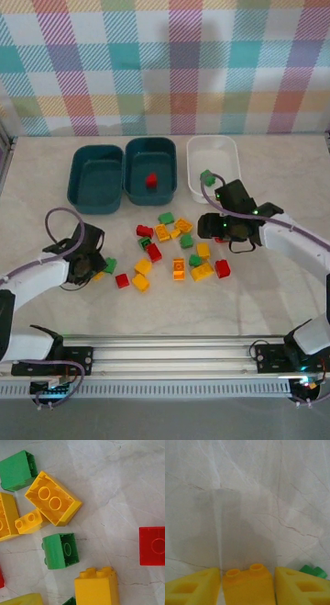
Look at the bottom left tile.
| the upright yellow block seen at (97, 594) offset from gripper (L/R) | Left: 4 millimeters |
| the upright yellow block seen at (97, 594) along-axis offset from the jaw tips | 52 millimeters |
